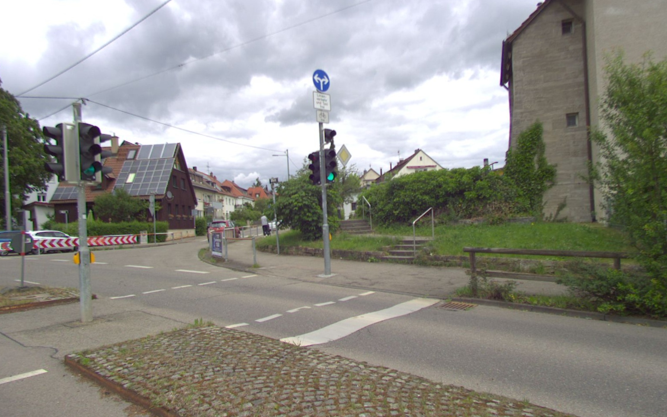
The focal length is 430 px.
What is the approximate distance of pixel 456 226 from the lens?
1518 cm

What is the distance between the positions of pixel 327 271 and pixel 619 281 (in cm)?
640

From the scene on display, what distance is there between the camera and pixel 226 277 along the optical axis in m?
12.6

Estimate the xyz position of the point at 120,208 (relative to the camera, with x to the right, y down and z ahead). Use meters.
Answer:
(-17.61, -0.02, 35.15)

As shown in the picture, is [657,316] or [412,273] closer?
[657,316]

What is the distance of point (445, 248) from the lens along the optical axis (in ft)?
40.0

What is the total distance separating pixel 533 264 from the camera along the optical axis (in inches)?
397

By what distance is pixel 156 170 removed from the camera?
40.6 m

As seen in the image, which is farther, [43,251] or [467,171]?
[43,251]

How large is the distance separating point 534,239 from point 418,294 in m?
5.22

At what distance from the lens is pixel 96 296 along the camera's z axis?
379 inches

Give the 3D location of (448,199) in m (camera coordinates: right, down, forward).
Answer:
(4.13, -0.31, 15.65)

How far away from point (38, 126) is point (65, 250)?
1048 inches

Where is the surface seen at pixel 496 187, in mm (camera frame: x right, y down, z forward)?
(5790, -737, 15520)

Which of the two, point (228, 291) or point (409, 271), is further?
point (409, 271)

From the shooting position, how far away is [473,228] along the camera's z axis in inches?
583

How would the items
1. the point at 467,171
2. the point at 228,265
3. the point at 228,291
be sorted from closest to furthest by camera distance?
the point at 228,291, the point at 228,265, the point at 467,171

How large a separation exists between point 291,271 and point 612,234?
876cm

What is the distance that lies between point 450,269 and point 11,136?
46020 millimetres

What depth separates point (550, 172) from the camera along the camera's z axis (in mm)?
15566

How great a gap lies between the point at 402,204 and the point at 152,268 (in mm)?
9496

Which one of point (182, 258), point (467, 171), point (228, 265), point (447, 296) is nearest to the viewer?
point (447, 296)

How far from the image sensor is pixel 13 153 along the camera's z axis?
41.1 meters
